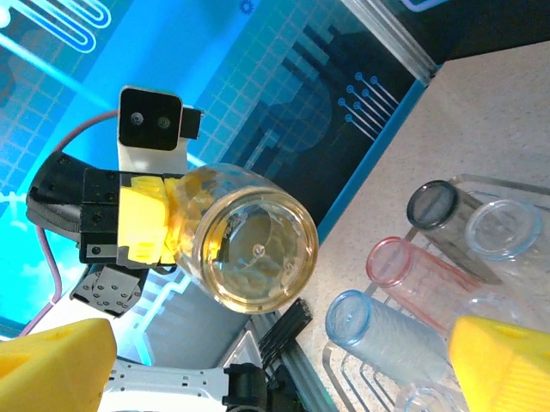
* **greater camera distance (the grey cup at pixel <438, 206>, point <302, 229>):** The grey cup at pixel <438, 206>.
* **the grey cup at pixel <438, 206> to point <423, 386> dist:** 18.1 cm.
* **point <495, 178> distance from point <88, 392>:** 57.9 cm.
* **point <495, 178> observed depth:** 50.9 cm.
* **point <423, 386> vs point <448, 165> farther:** Point <448, 165>.
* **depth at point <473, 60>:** 69.3 cm.
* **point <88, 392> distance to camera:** 8.2 cm.
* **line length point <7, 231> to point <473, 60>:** 101.1 cm.
